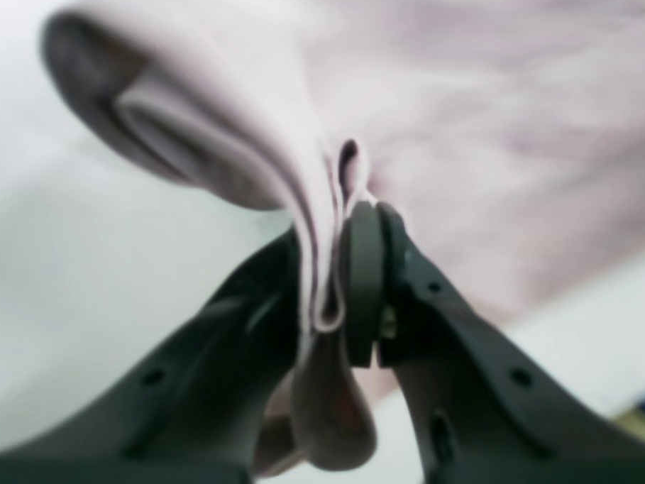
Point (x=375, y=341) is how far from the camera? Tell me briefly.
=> The range from the camera to point (x=375, y=341) is 0.094 meters.
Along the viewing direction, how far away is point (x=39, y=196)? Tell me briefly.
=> In camera coordinates, point (x=39, y=196) has a depth of 0.199 meters.
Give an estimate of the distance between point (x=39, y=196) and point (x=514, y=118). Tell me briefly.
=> The segment joining point (x=39, y=196) and point (x=514, y=118) has a length of 0.234 meters.
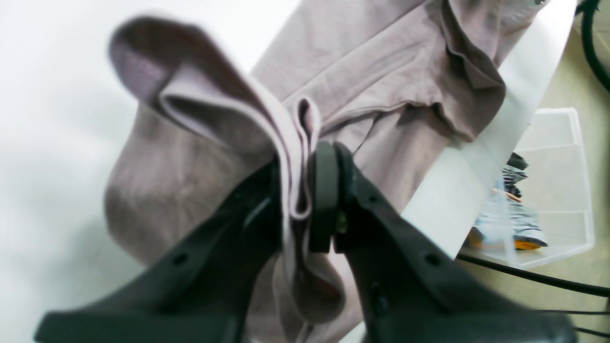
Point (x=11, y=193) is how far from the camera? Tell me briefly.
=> The range from the camera to point (x=11, y=193) is 0.183 meters.
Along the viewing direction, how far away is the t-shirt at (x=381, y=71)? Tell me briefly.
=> In camera coordinates, the t-shirt at (x=381, y=71) has a depth of 0.229 meters.
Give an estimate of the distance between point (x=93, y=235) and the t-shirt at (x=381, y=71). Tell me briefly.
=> The segment joining point (x=93, y=235) and the t-shirt at (x=381, y=71) has a length of 0.265 meters.
